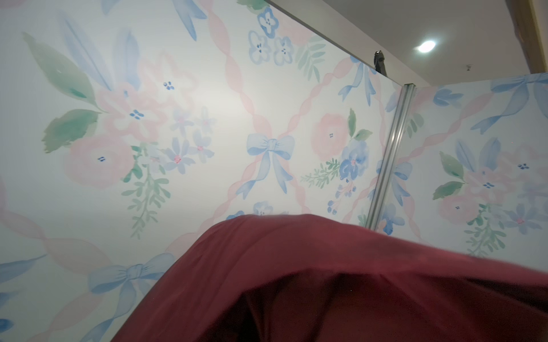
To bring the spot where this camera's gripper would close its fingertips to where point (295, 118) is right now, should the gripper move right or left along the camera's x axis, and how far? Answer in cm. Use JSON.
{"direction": "right", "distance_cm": 6.9}

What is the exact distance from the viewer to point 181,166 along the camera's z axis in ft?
1.310

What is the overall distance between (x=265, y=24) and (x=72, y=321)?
2.202ft

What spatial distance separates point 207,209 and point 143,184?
13.8cm

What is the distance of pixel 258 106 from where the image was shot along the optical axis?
45.8 cm

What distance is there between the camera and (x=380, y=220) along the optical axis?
78.3 centimetres

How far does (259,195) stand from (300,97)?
26.8 cm

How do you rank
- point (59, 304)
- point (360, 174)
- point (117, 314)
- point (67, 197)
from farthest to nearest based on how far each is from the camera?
point (360, 174), point (117, 314), point (59, 304), point (67, 197)

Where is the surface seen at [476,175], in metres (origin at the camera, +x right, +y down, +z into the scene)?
(0.609, 0.000, 0.565)

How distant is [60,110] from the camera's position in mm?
292

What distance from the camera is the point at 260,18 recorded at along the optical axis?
41.8cm

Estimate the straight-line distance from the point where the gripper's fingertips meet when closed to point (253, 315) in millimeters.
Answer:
22

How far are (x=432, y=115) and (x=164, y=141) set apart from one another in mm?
829

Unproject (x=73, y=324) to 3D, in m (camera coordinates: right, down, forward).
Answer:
(-0.365, 0.260, 0.355)

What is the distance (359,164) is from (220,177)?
51.2cm

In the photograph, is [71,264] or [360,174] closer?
[71,264]

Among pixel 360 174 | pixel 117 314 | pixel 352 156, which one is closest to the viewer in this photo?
pixel 117 314

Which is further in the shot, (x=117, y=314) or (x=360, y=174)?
(x=360, y=174)

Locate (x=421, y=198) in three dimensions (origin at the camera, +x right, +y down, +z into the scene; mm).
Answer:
(532, 77, 671)

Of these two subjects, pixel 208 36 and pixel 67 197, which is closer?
pixel 67 197

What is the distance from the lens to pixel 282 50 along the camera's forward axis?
459 mm

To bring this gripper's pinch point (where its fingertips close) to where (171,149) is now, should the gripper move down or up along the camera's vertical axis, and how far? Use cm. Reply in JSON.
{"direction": "up", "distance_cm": 9.8}

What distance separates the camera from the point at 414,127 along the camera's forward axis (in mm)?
702

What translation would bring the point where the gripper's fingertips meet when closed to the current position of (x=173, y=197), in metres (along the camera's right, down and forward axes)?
(-0.202, -0.006, 0.308)

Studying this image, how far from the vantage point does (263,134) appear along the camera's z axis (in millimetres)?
481

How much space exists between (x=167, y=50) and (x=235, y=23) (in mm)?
146

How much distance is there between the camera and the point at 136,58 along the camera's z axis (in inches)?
12.83
